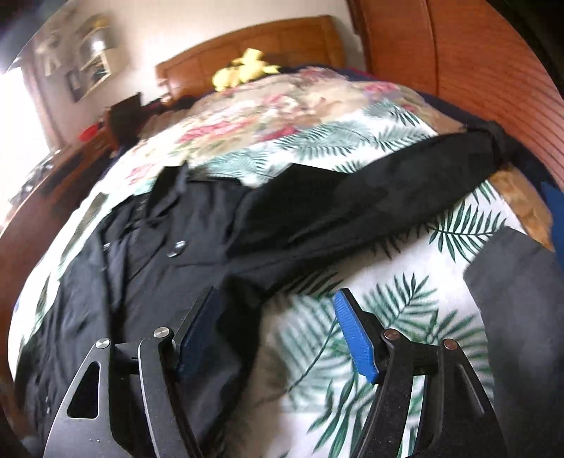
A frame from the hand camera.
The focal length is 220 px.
From the camera, how far is point x=346, y=98? Answer in a sentence.
The distance from the camera to point x=346, y=98 is 48.1 cm.
Measure how far point x=177, y=303 and point x=161, y=119 are from each other. Answer in a sentence.
Measured in 3D, the distance from point x=177, y=303 to point x=161, y=119 is 145.1 cm.
What's the straight distance from point x=152, y=235 over to point x=286, y=160? Answer in a sentence.
distance from point x=152, y=235 to point x=286, y=160 is roughly 26.0 cm
Tell me whether point x=152, y=235 is closer to the camera than point x=161, y=119.
Yep.
Check whether point x=325, y=196 lies at a greater depth than point x=286, y=160.
Nope.
